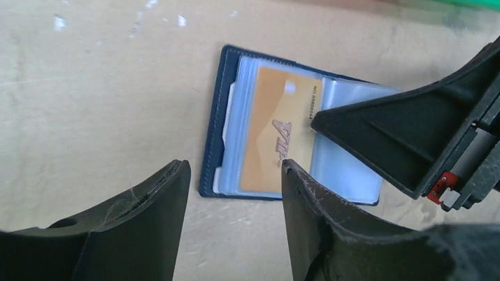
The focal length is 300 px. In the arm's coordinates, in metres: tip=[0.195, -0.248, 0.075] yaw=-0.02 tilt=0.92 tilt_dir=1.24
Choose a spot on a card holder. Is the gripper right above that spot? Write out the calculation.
Card holder: pixel (337, 169)
Going straight down, the gripper lands at: (206, 155)
Gap right in the picture ≈ 0.104 m
Gap up in the picture ≈ -0.014 m
Picture right, in the arm's axes = (cos(yaw), sin(yaw)) = (cos(-0.02), sin(-0.02)) = (1.000, -0.020)
Picture up, in the arm's axes = (-sin(yaw), cos(yaw)) = (0.020, 1.000)
Move = gap right * picture right + gap up * picture up = 0.104 * (1.000, -0.020) + (-0.014) * (0.020, 1.000) = (0.104, -0.016) m
Goal = tip + move = (0.195, -0.248) + (0.104, -0.016) = (0.299, -0.264) m
Length of the move = sqrt(0.104^2 + (-0.016)^2) = 0.105 m
Lined up (within 0.02 m)? 0.105 >= 0.02, so no
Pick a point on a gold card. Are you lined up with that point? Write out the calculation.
Gold card: pixel (287, 95)
Going straight down, the gripper lands at: (206, 155)
Gap right in the picture ≈ 0.055 m
Gap up in the picture ≈ 0.042 m
Picture right, in the arm's axes = (cos(yaw), sin(yaw)) = (cos(-0.02), sin(-0.02)) = (1.000, -0.020)
Picture up, in the arm's axes = (-sin(yaw), cos(yaw)) = (0.020, 1.000)
Move = gap right * picture right + gap up * picture up = 0.055 * (1.000, -0.020) + 0.042 * (0.020, 1.000) = (0.056, 0.041) m
Goal = tip + move = (0.195, -0.248) + (0.056, 0.041) = (0.251, -0.207) m
Length of the move = sqrt(0.056^2 + 0.041^2) = 0.069 m
Lined up (within 0.02 m)? 0.069 >= 0.02, so no
